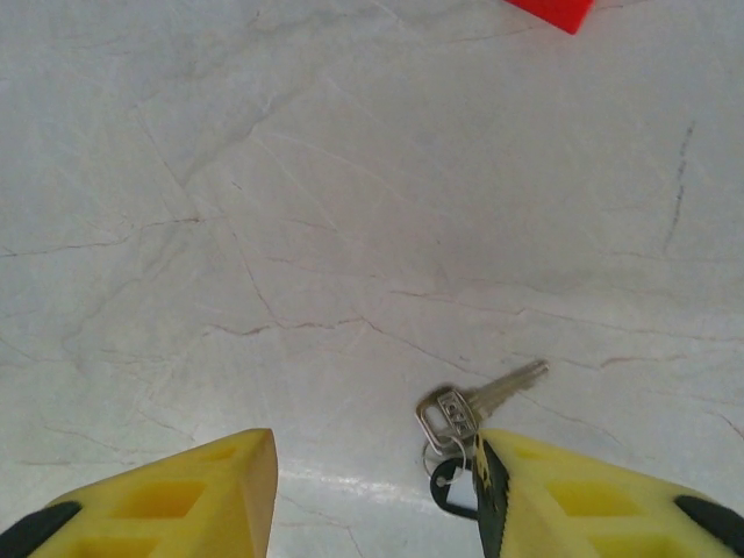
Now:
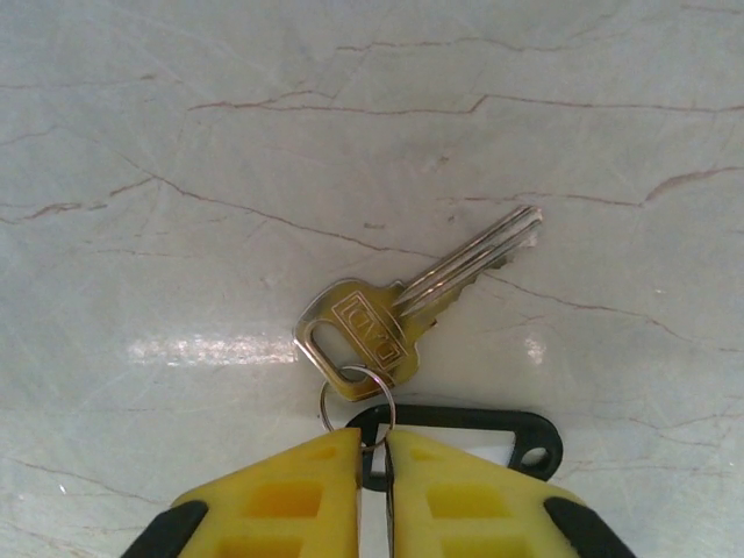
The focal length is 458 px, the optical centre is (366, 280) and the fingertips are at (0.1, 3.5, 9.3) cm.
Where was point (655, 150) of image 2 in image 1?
[603, 344]
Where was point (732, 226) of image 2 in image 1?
[645, 387]
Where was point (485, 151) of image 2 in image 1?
[522, 332]
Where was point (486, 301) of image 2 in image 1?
[518, 407]
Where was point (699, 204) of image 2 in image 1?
[626, 373]
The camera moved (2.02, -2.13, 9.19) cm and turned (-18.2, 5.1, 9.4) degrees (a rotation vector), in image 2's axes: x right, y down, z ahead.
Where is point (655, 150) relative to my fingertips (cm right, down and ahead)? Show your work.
Match in image 1: (603, 344)
Lens distortion: small
With the camera's turn undone = (603, 344) rotated by (18.2, -5.1, -9.4) degrees = (552, 162)
Parallax in x = 552 - 655 = -103 px
Pixels from centre = 552 - 366 = 186 px
Depth = (focal length * move right - pixels from centre * move ahead) / parallax = (458 * 2.02 - 186 * 9.19) / (-103) = (925.16 - 1709.34) / (-103) = -784.18 / (-103) = 7.6 cm
Right of the camera = (x - centre x) * depth / focal length = (655 - 366) * 7.6 / 458 = 4.8 cm
Down from the camera = (y - centre y) * depth / focal length = (150 - 280) * 7.6 / 458 = -2.2 cm
Offset = (right, down, depth) - fingertips = (4.8, -2.2, 7.6) - (0.1, 3.5, 9.3) = (4.7, -5.7, -1.7) cm
Between the fingers? no
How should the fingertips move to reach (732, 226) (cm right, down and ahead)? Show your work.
Match in image 1: (645, 387)
Lens distortion: small
With the camera's turn undone = (645, 387) rotated by (18.2, -5.1, -9.4) degrees = (591, 197)
Parallax in x = 591 - 732 = -141 px
Pixels from centre = 591 - 366 = 225 px
Depth = (focal length * move right - pixels from centre * move ahead) / parallax = (458 * 2.02 - 225 * 9.19) / (-141) = (925.16 - 2067.75) / (-141) = -1142.59 / (-141) = 8.1 cm
Right of the camera = (x - centre x) * depth / focal length = (732 - 366) * 8.1 / 458 = 6.5 cm
Down from the camera = (y - centre y) * depth / focal length = (226 - 280) * 8.1 / 458 = -1.0 cm
Offset = (right, down, depth) - fingertips = (6.5, -1.0, 8.1) - (0.1, 3.5, 9.3) = (6.4, -4.5, -1.2) cm
Between the fingers? no
